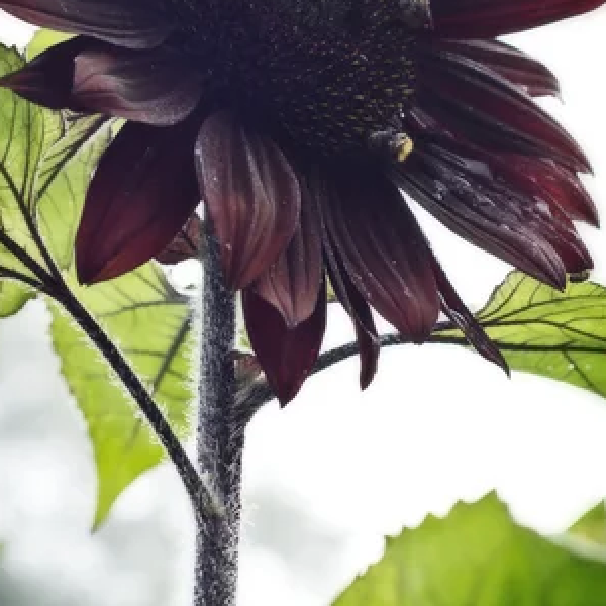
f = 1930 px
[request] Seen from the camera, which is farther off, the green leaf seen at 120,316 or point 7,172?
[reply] The green leaf seen at 120,316.
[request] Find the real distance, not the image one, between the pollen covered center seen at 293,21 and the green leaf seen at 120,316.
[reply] Approximately 7.9 cm.
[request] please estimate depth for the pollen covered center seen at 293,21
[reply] Approximately 36.8 cm.
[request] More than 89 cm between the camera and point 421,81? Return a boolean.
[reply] False
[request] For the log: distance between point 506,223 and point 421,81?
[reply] Approximately 4.3 cm.
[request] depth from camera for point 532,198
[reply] Approximately 35.2 cm.
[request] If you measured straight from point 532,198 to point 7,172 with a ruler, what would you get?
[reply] Approximately 9.6 cm.
